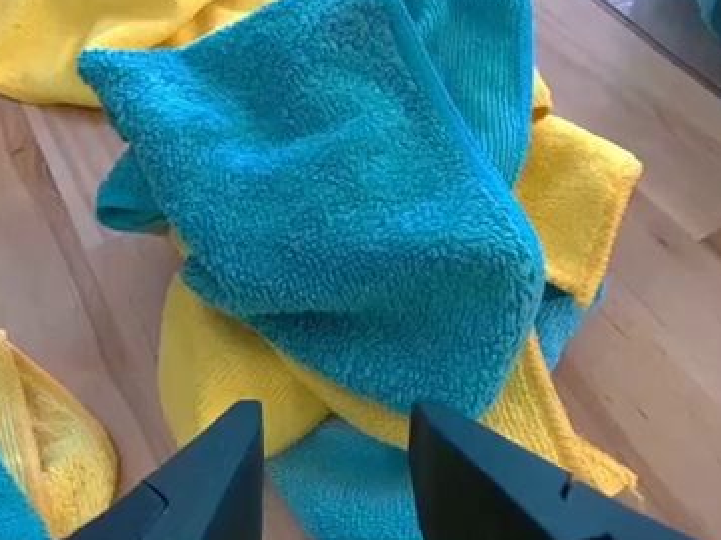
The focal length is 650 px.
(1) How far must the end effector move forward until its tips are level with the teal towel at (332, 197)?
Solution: 9.2 cm.
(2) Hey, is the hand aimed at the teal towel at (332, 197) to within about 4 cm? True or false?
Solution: True.
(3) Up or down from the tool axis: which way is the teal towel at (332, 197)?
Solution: Up.
